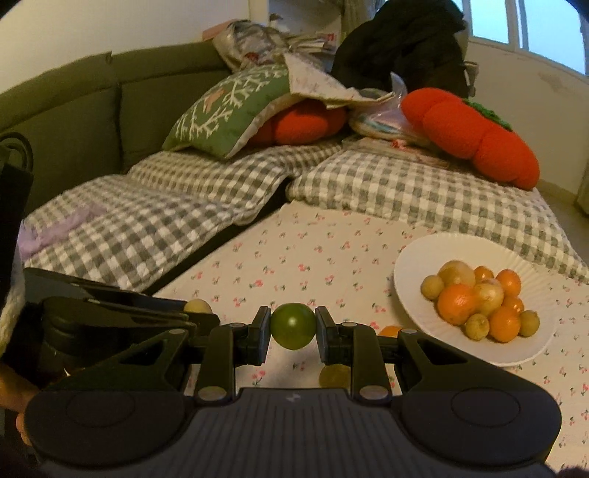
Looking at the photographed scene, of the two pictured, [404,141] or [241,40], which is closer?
[404,141]

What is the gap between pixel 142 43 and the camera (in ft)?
2.507

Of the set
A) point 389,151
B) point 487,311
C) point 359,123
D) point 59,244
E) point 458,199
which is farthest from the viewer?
point 359,123

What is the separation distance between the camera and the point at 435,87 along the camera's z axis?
0.789 m

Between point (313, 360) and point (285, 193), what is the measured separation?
346 mm

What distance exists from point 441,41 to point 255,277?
1.252 meters

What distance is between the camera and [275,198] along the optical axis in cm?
50.2

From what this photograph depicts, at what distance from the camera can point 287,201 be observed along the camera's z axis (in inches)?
20.84

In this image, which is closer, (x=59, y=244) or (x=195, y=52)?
(x=59, y=244)

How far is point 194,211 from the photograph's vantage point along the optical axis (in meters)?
0.400

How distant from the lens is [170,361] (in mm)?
67

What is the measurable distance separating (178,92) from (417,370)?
979 mm

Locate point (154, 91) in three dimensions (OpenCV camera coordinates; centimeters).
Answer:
(-44.6, -51.3, 69.5)

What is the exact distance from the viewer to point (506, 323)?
19.1cm

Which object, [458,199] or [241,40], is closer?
[458,199]

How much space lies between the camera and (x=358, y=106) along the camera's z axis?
0.624 m

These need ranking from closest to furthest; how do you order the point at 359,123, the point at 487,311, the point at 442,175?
the point at 487,311 → the point at 442,175 → the point at 359,123

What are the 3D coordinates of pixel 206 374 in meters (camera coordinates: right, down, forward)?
(-0.023, 0.033, 0.064)

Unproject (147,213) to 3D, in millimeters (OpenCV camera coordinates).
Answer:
(-225, -56, 380)

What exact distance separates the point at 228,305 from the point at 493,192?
0.466 metres

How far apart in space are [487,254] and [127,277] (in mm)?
473

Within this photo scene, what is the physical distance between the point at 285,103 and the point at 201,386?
24.36 inches

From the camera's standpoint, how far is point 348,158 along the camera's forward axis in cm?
51.6
